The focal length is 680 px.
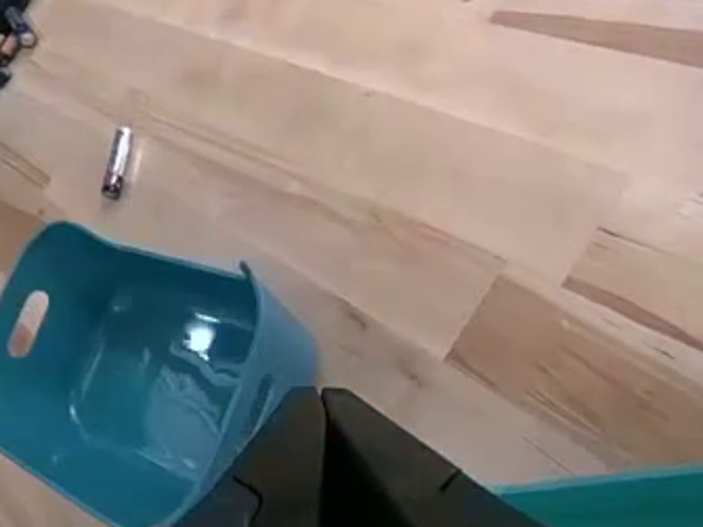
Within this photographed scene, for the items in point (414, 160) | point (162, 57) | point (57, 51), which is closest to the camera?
point (414, 160)

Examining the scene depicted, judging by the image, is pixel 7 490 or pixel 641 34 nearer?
pixel 641 34

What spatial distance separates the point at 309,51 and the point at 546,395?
21.3 centimetres

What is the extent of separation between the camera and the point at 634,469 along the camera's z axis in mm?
216

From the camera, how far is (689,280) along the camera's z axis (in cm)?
23.1

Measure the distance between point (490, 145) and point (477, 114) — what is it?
0.058ft

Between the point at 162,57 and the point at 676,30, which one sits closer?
the point at 676,30

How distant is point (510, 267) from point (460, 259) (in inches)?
0.79

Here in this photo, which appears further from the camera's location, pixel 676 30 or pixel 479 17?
pixel 479 17

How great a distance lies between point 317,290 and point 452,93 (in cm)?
10.2

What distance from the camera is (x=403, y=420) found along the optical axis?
0.836 ft

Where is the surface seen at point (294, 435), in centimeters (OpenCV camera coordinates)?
(-0.7, 2.1, 8.3)

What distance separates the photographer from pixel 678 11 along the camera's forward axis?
0.269 m

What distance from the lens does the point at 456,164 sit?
11.33 inches

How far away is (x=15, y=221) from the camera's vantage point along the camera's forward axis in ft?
1.408

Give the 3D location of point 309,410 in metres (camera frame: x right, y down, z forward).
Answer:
(-0.006, 0.020, 0.093)

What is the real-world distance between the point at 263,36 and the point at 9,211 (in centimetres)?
21.1

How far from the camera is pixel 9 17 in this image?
0.524 meters

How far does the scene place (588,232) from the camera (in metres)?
0.252

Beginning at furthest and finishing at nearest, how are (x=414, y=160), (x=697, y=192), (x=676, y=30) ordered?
1. (x=414, y=160)
2. (x=676, y=30)
3. (x=697, y=192)

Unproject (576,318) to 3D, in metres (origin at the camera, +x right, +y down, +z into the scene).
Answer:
(0.075, 0.019, 0.242)

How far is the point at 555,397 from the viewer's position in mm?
234

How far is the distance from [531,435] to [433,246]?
0.083 metres
